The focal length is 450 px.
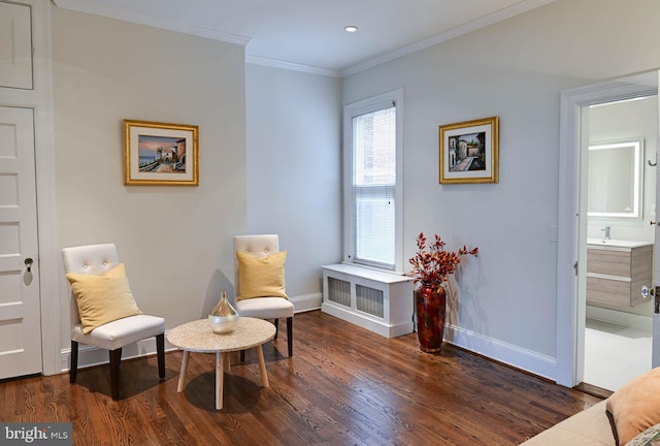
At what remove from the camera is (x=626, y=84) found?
2883 millimetres

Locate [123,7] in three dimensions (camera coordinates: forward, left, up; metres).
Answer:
(3.59, 1.63, 1.70)

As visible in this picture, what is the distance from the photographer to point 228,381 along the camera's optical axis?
333 cm

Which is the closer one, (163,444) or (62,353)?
(163,444)

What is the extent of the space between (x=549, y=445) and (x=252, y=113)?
4.13m

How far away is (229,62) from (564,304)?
11.4 feet

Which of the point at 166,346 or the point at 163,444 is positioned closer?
the point at 163,444

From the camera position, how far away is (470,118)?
3.92m

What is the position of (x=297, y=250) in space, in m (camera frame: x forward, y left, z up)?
(5.21, 0.37, -0.31)

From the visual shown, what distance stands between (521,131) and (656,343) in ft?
5.69

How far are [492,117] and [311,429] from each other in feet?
9.02

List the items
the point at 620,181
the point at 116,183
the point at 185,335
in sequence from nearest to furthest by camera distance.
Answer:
the point at 185,335 < the point at 116,183 < the point at 620,181

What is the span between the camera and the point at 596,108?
4910 mm

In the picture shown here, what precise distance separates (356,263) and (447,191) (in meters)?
1.65

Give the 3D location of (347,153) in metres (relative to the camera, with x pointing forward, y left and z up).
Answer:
(5.42, -0.20, 0.83)

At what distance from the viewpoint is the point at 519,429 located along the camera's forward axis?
265cm

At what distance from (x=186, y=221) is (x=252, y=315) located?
3.41 ft

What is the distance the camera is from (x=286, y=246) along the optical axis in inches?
202

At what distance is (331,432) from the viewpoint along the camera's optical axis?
2.65m

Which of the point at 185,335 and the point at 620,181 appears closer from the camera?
the point at 185,335

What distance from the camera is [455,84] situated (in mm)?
4027

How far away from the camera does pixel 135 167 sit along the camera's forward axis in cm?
377

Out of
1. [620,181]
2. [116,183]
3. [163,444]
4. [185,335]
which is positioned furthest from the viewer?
[620,181]
